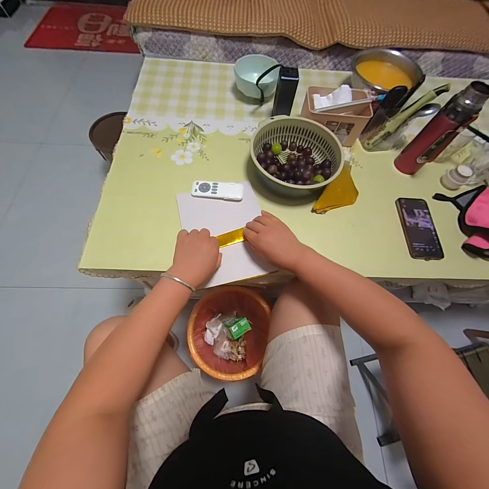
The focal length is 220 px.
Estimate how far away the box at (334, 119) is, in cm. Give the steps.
Edge pixels: (300, 114), (373, 114)
Physical size across the view ≈ 20.3 cm
Size in the image = 373 - 300 = 73 px
Depth = focal length * physical size / size in the image = 220 * 20.3 / 73 = 61.2 cm
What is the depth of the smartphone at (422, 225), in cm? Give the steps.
Edge pixels: (408, 198), (429, 260)
Physical size across the view ≈ 16.1 cm
Size in the image = sqrt((429 - 408)^2 + (260 - 198)^2) = 65 px
Depth = focal length * physical size / size in the image = 220 * 16.1 / 65 = 54.5 cm
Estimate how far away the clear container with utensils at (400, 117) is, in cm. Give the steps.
Edge pixels: (363, 149), (450, 89)
Physical size across the view ≈ 28.4 cm
Size in the image = sqrt((450 - 363)^2 + (149 - 89)^2) = 106 px
Depth = focal length * physical size / size in the image = 220 * 28.4 / 106 = 58.9 cm
